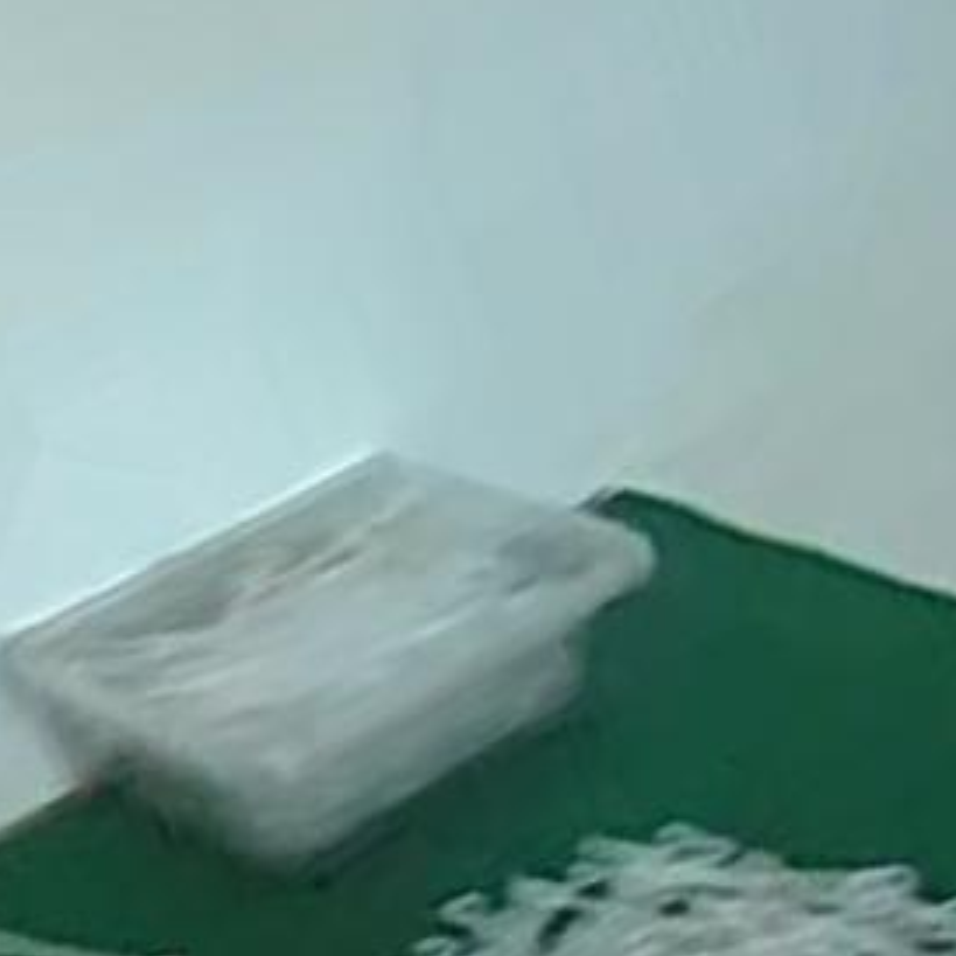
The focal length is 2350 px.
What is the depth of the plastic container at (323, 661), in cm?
76.0
